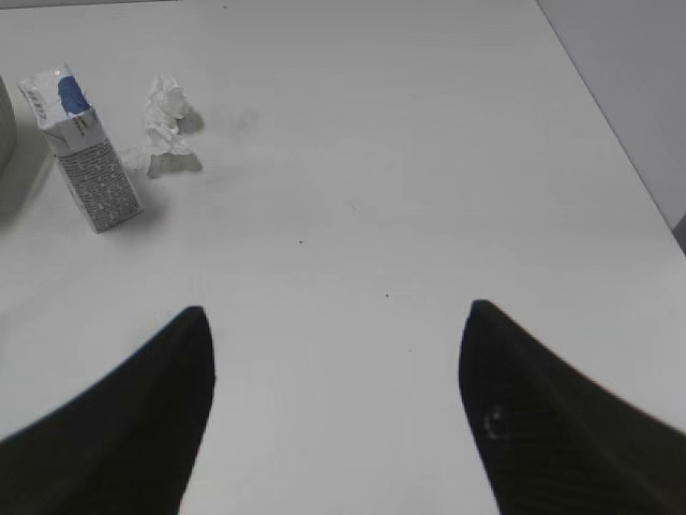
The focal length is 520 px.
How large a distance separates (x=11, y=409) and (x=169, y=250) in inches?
5.59

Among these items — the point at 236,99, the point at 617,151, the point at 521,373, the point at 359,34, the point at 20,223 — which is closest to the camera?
the point at 521,373

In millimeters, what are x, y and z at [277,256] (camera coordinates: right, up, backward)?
(-52, -15, -397)

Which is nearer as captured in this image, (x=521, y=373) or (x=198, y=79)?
(x=521, y=373)

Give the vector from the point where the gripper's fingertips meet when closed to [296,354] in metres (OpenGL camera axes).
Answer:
(-0.031, -0.052, -0.228)

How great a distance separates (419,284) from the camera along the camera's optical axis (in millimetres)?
382

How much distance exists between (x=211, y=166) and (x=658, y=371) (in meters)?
0.370

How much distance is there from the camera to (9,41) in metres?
0.580

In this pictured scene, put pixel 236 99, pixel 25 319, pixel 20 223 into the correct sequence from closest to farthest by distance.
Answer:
pixel 25 319 < pixel 20 223 < pixel 236 99

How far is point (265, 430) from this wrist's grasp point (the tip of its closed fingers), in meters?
0.223

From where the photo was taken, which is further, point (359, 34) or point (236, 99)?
point (359, 34)

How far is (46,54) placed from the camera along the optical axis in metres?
0.564

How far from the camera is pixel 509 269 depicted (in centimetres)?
39.0

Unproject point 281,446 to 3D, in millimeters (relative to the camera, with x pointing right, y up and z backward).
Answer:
(-38, -124, -313)

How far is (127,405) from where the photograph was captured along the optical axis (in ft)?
0.261

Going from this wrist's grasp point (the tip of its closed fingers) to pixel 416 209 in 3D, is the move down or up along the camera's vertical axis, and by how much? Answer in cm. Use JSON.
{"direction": "up", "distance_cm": 4.8}

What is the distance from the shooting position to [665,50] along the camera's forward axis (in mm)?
417

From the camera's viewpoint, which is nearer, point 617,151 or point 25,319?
point 25,319

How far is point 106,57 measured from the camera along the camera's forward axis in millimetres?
560

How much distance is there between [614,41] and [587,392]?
492 millimetres

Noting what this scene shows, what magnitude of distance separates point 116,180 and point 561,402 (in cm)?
37.3

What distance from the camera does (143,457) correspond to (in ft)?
0.267

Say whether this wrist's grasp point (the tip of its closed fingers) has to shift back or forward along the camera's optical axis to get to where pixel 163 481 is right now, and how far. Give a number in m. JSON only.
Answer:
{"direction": "back", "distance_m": 0.030}

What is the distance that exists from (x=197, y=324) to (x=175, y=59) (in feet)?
1.689

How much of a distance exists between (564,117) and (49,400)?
0.474 metres

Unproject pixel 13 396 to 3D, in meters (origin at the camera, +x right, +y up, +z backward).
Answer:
(-0.209, -0.100, -0.334)

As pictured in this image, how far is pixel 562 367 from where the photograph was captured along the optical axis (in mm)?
90
